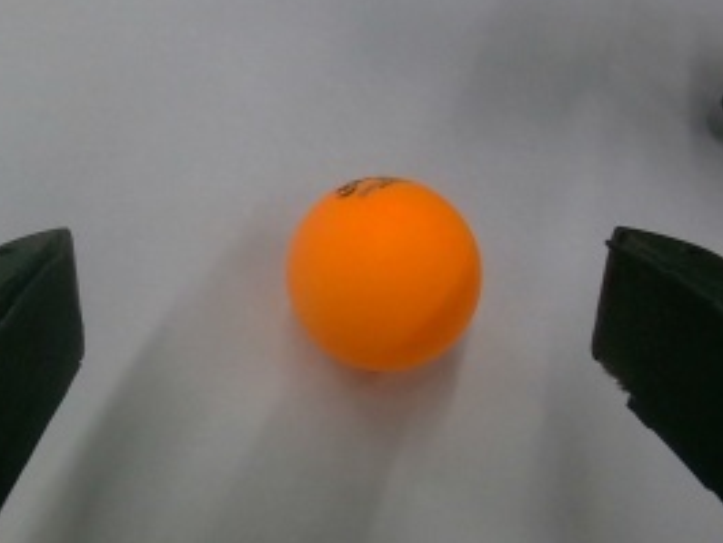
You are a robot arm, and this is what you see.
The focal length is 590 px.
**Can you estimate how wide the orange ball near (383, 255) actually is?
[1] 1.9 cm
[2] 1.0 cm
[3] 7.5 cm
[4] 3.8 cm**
4

